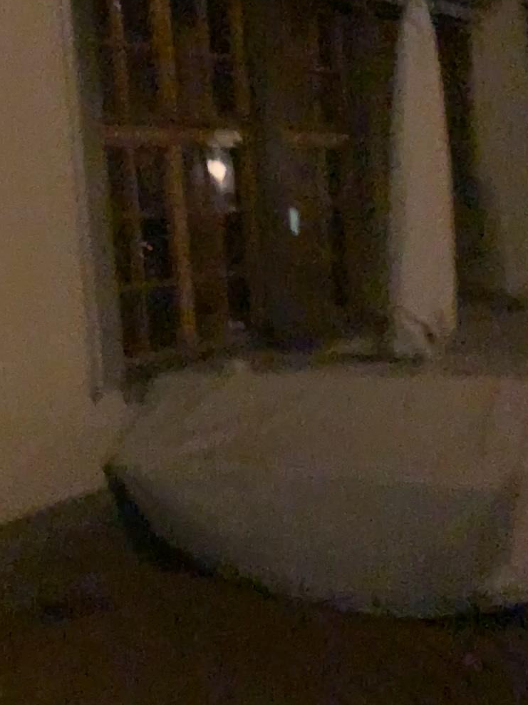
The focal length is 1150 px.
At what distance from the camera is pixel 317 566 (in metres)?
4.49

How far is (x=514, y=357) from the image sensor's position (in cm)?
487

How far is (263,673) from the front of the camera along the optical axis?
3992 millimetres

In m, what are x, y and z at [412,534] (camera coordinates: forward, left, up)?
(4.21, -0.54, -0.65)

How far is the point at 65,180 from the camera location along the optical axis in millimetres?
4909

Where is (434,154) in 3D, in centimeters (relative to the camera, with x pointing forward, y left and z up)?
(470, -70, 81)

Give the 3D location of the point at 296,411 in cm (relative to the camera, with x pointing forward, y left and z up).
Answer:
(475, -13, -24)

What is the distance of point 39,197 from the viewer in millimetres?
4780

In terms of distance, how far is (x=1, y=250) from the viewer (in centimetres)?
461

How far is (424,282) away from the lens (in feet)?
15.4

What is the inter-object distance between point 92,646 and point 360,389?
1.42 meters

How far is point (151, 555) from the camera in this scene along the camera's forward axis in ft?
16.5

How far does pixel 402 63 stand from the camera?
4.69 meters
